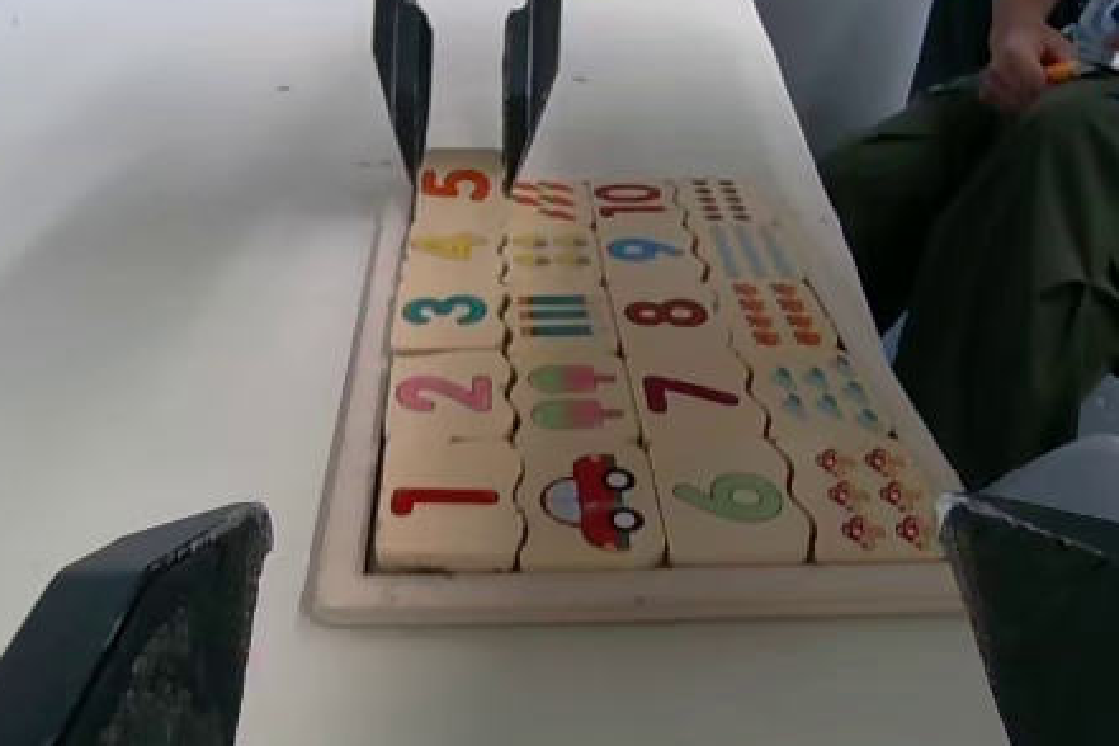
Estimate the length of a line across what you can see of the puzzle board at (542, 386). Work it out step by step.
Actual size ≈ 13.0 cm
Opposite edges: (348, 386), (896, 386)
Size in pixels = 896 − 348 = 548 px
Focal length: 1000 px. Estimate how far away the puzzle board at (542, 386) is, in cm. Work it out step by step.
Distance from the camera = focal length × actual size / size in pixels = 1000 × 13.0 / 548 = 23.7 cm
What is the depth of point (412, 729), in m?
0.162
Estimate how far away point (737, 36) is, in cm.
48.6
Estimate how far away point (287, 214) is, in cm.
31.9
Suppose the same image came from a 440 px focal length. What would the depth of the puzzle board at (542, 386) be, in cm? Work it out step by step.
Distance from the camera = focal length × actual size / size in pixels = 440 × 13.0 / 548 = 10.4 cm
